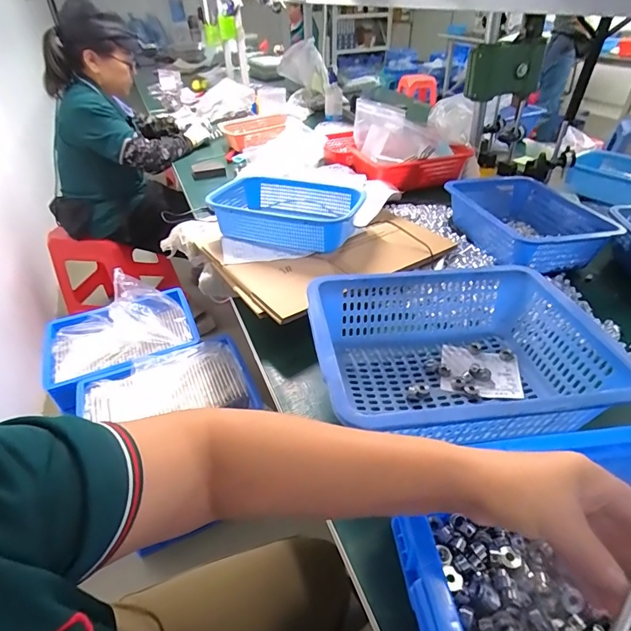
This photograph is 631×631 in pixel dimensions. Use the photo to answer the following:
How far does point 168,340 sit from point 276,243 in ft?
1.88

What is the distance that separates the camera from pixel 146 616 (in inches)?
18.62

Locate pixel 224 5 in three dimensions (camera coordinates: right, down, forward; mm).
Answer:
(-322, -1095, 1467)

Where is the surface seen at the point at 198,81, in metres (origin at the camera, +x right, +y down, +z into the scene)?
(-0.636, -1.270, 2.258)

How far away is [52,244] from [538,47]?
177.8 centimetres

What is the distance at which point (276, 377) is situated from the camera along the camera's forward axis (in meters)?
0.63

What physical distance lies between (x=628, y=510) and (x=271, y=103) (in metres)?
1.70

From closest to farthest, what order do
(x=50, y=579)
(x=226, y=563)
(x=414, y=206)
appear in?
(x=50, y=579) → (x=226, y=563) → (x=414, y=206)

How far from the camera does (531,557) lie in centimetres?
39.8

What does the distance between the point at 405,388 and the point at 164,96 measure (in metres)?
1.86

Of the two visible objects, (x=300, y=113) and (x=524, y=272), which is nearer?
(x=524, y=272)

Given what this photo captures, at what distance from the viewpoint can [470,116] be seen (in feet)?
3.69

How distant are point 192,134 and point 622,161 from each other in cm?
138.8

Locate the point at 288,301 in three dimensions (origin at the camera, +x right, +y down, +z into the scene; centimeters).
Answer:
(-4.5, -2.3, 69.8)

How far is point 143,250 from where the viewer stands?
1.67m

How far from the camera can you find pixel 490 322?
66.7 cm

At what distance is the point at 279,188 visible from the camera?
90.5 cm

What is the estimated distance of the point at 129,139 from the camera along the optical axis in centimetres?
134.0

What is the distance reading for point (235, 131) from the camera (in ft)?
5.00

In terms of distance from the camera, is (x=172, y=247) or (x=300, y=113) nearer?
(x=172, y=247)

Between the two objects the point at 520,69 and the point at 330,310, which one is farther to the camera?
the point at 520,69

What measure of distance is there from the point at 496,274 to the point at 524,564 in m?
0.39

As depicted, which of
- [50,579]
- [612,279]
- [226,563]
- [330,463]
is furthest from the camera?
[612,279]
